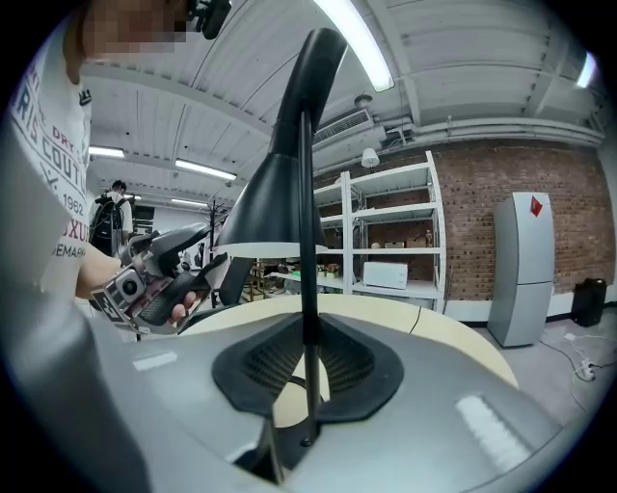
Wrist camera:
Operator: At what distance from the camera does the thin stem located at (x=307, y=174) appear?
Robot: 0.11 meters.
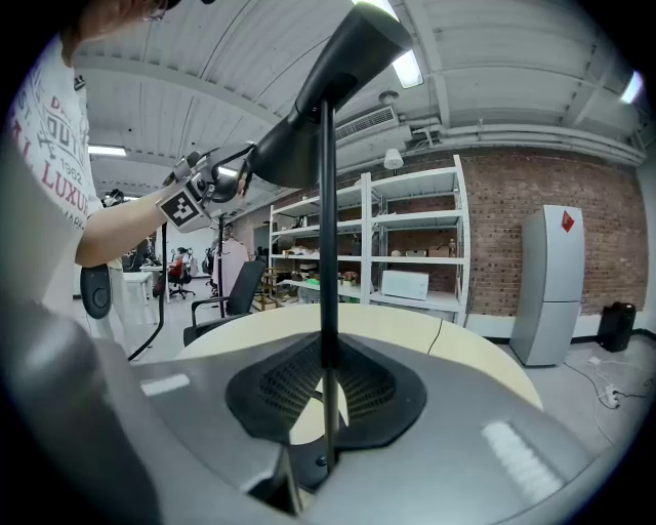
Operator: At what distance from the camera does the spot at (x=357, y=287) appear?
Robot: 1.98 meters.
